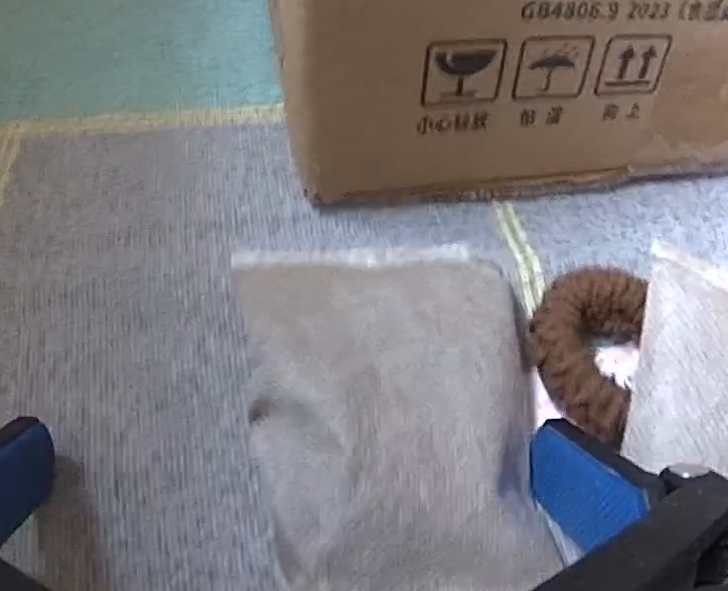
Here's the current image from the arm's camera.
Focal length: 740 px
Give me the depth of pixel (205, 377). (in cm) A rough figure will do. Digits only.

17

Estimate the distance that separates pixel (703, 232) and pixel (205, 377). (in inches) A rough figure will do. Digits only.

6

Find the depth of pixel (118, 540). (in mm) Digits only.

141

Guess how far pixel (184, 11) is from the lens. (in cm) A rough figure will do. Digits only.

27

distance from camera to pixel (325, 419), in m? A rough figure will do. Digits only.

0.14

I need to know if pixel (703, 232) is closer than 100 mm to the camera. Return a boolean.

false

